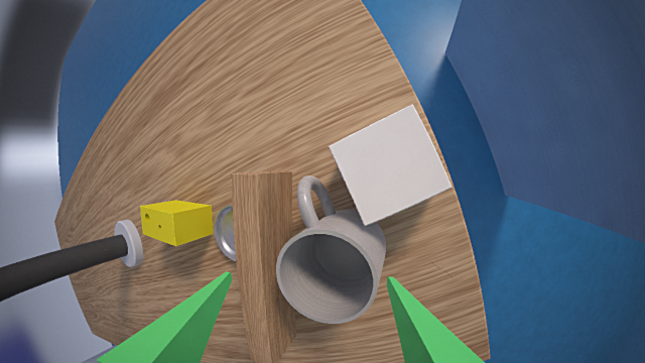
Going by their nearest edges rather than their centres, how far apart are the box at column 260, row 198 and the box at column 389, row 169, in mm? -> 57
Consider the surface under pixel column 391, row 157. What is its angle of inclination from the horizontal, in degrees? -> 0
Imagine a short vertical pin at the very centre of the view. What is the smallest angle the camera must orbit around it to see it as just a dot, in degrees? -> 18
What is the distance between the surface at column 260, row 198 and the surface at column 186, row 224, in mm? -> 119
